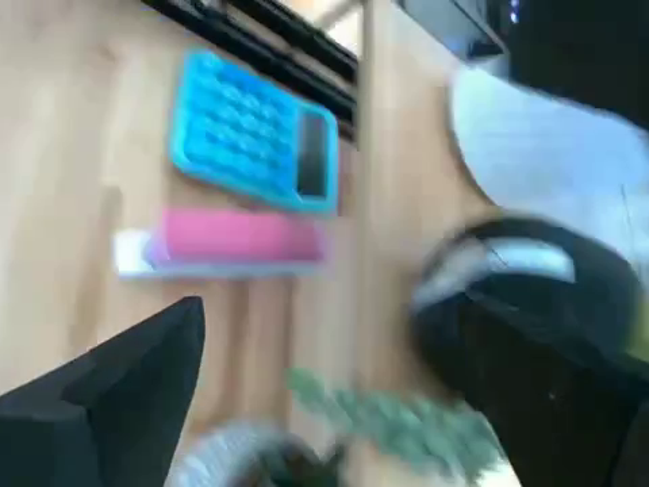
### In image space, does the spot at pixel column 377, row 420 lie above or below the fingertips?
below

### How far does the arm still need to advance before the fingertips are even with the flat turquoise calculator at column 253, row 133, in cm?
29.3

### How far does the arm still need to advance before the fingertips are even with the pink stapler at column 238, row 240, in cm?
15.9

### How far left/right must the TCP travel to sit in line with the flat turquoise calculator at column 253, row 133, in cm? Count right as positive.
-4.4

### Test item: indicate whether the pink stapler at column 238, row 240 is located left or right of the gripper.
left

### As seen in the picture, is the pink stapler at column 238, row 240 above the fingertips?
yes

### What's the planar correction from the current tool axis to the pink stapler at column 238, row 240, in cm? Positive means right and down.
-4.3, 3.7

